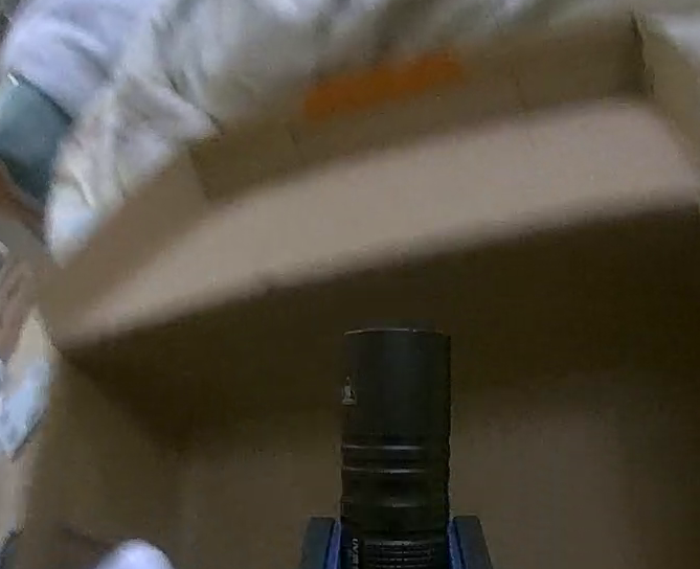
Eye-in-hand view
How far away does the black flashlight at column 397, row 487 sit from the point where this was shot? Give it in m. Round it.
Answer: Roughly 0.10 m
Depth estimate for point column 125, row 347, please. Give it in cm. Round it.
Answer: Roughly 27 cm
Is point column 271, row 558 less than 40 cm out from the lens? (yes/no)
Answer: Yes
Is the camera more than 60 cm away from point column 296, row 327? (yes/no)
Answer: No
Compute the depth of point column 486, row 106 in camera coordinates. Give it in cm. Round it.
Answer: Roughly 35 cm
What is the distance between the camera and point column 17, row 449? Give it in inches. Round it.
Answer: Roughly 60 in
